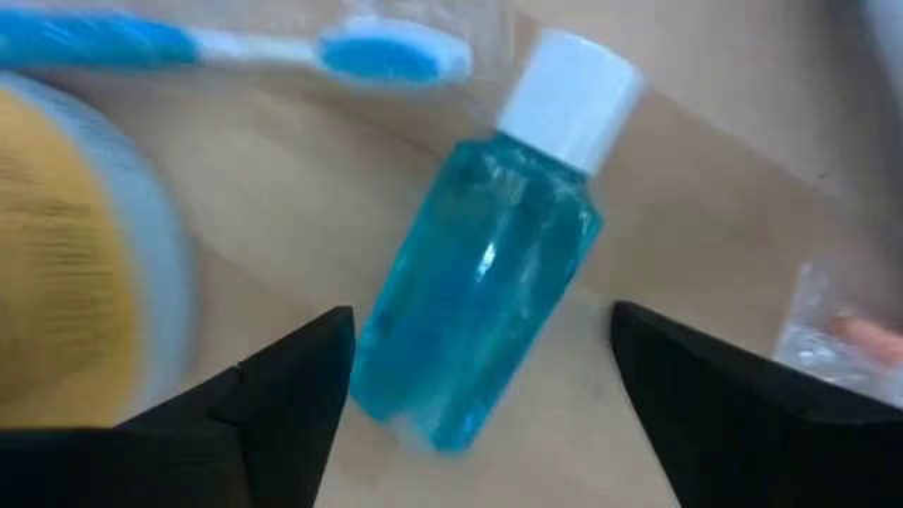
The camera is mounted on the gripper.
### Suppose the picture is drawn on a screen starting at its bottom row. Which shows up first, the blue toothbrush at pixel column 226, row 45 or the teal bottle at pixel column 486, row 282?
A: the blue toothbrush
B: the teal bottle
B

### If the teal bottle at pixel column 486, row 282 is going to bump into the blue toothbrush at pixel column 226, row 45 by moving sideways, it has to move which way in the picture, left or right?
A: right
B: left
B

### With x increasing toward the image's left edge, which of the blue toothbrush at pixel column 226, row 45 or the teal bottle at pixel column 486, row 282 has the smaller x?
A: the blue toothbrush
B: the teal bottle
B

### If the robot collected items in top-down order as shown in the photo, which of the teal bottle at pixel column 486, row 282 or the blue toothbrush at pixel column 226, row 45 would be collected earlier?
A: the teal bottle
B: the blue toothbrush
B

